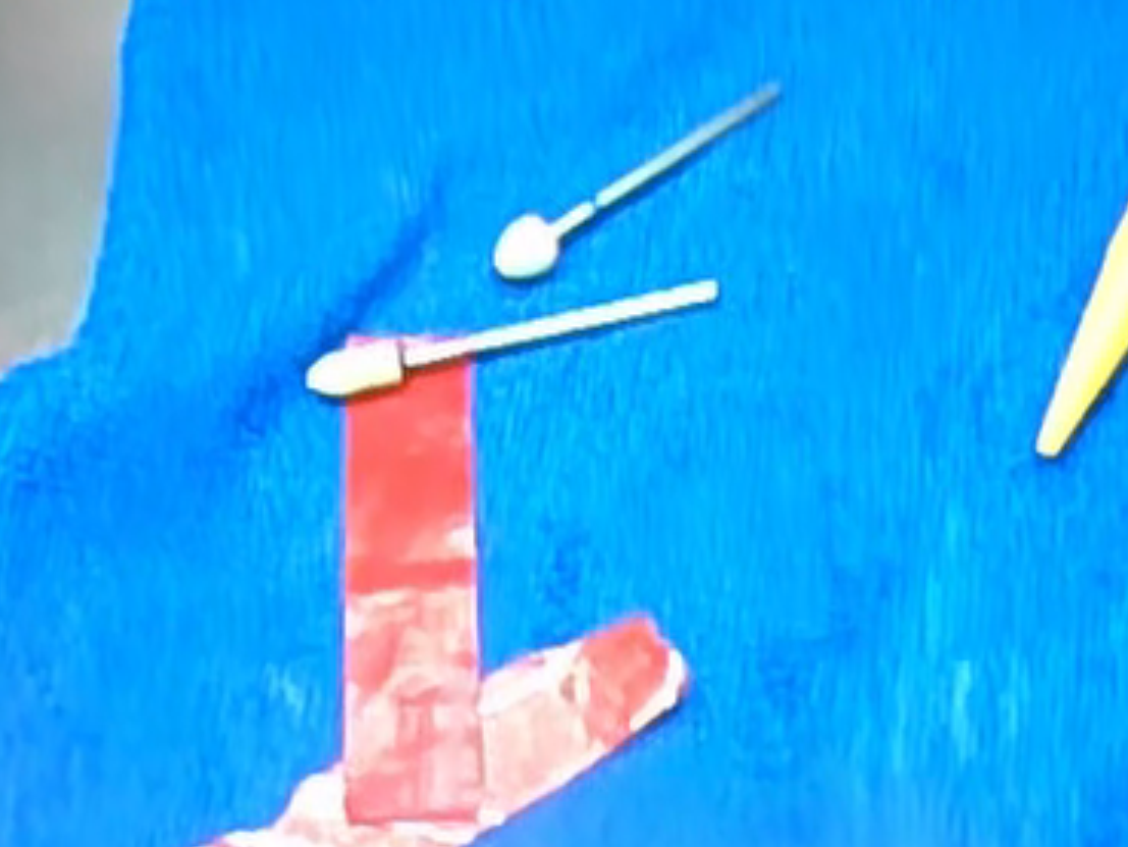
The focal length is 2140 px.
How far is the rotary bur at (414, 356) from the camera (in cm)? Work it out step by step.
Edges: (307, 390), (717, 281)
Real size ≈ 4.8 cm
Size in pixels = √((717 - 307)² + (390 - 281)²) = 424 px
Depth = focal length · real size / size in pixels = 2140 · 4.8 / 424 = 24.2 cm
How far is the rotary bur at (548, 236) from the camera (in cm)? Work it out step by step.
Edges: (506, 281), (766, 84)
Real size ≈ 3.8 cm
Size in pixels = √((766 - 506)² + (281 - 84)²) = 326 px
Depth = focal length · real size / size in pixels = 2140 · 3.8 / 326 = 24.9 cm
